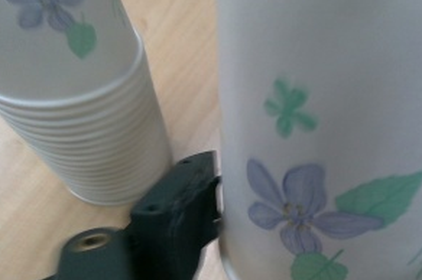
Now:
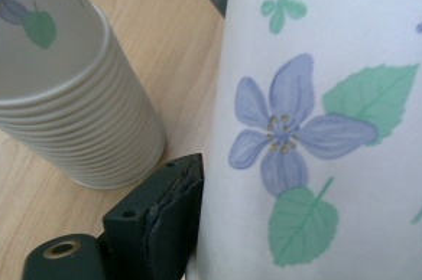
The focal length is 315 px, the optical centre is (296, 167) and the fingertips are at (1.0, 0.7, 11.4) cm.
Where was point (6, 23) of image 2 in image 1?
[52, 29]
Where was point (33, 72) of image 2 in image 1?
[63, 79]
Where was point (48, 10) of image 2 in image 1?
[93, 24]
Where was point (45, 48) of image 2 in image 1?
[81, 58]
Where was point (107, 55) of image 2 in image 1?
[136, 74]
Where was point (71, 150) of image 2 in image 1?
[76, 160]
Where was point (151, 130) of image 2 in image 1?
[159, 152]
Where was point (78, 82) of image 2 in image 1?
[102, 95]
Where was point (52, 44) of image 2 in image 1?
[89, 55]
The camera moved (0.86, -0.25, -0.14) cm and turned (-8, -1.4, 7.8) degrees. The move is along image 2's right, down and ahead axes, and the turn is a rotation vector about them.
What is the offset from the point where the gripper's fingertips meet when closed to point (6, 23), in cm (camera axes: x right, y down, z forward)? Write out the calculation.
In image 1: (52, 29)
Lens distortion: small, but the point shifts too little to triangulate reliably
Depth by eye ~ 11.1 cm
Right of the camera = (x - centre x) * depth / focal length = (6 - 296) * 11.1 / 315 = -10.2 cm
Down from the camera = (y - centre y) * depth / focal length = (23 - 167) * 11.1 / 315 = -5.1 cm
Offset = (right, down, depth) - fingertips = (-10.2, -5.1, 11.1) - (1.0, 0.7, 11.4) = (-11.2, -5.8, -0.3) cm
Between the fingers? no
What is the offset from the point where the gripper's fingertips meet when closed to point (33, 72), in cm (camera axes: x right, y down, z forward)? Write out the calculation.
In image 1: (63, 79)
Lens distortion: small
Without the rotation = (63, 79) rotated by (8, 1.4, -7.8) degrees = (52, 65)
Shift in x = 52 - 33 = 19 px
Pixels from centre = 52 - 296 = -244 px
Depth = (focal length * move right - pixels from centre * move ahead) / shift = (315 * 0.86 - (-244) * (-0.14)) / 19 = (270.9 - 34.16) / 19 = 236.74 / 19 = 12.5 cm
Right of the camera = (x - centre x) * depth / focal length = (33 - 296) * 12.5 / 315 = -10.4 cm
Down from the camera = (y - centre y) * depth / focal length = (72 - 167) * 12.5 / 315 = -3.8 cm
Offset = (right, down, depth) - fingertips = (-10.4, -3.8, 12.5) - (1.0, 0.7, 11.4) = (-11.4, -4.5, 1.1) cm
Between the fingers? no
